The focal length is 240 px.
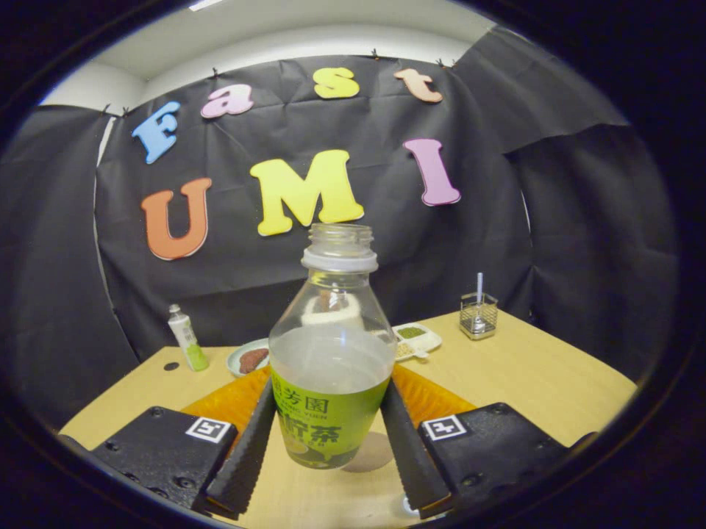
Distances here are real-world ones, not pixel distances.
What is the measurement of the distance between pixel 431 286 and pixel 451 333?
215 millimetres

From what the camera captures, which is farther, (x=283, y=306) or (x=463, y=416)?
(x=283, y=306)

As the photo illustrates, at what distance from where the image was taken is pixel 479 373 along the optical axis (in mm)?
356

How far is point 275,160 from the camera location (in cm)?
67.7

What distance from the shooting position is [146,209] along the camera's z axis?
23.58 inches

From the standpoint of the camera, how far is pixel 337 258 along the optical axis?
9.6cm

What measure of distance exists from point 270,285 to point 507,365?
0.665 metres

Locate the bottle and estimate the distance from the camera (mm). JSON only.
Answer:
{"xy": [327, 366], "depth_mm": 87}

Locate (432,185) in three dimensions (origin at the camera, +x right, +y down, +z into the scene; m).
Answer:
(0.270, -0.299, 0.720)

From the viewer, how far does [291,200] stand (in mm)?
686

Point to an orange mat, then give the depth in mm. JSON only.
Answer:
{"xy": [434, 397], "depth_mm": 92}

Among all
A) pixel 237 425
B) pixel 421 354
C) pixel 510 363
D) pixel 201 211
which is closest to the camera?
pixel 237 425

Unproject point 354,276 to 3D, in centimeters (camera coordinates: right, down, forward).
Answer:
(0.1, 0.6, 9.9)

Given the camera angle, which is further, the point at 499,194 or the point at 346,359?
the point at 499,194

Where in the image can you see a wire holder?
(479, 315)

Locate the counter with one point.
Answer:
(529, 382)

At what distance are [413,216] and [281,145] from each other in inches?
20.10

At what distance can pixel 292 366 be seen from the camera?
0.089 m

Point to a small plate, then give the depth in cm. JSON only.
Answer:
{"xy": [236, 364], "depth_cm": 47.9}

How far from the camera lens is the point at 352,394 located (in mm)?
87

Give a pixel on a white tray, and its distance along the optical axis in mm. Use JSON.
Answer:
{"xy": [418, 338], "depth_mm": 541}

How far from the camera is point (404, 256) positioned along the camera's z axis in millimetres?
719

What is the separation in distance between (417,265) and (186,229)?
2.524 ft
